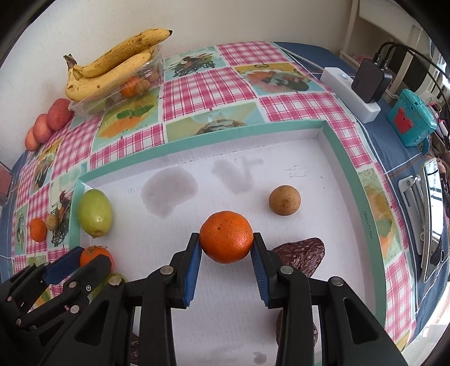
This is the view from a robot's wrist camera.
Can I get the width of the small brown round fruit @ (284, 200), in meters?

0.027 meters

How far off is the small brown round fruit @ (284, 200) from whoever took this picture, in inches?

5.0 inches

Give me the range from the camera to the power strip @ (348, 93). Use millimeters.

179 millimeters

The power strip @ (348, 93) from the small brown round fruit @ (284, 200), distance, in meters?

0.221 meters

